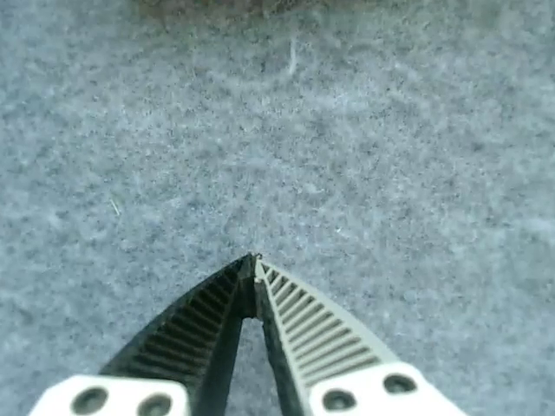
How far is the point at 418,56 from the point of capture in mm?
141

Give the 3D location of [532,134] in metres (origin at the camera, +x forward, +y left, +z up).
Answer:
(0.138, -0.089, 0.025)

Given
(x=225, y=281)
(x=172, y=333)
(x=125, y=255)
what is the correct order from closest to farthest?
(x=172, y=333)
(x=225, y=281)
(x=125, y=255)

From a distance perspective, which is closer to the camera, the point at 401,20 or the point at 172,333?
the point at 172,333

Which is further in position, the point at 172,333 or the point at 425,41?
the point at 425,41

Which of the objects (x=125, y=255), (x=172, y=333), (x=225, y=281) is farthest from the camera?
(x=125, y=255)

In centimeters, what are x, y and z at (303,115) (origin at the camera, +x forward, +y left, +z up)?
(13.9, -0.9, 3.3)

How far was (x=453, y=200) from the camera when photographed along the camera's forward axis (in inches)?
5.36

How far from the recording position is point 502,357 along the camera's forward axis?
13.1 centimetres

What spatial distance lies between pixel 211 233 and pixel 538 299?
0.372 feet

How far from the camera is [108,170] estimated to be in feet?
0.45

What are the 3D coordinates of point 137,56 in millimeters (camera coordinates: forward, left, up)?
(142, 51, 54)

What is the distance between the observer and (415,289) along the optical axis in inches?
5.25

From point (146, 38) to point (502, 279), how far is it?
0.15 m

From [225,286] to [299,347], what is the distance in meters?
0.03

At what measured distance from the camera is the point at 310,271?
134 mm

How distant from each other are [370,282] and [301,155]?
0.164 feet

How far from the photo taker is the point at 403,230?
135 mm

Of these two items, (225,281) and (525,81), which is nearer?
(225,281)

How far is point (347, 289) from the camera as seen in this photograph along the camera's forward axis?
0.438ft

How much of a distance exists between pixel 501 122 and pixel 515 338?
0.243 feet

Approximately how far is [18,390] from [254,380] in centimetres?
8.0

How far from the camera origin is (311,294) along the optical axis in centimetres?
10.7
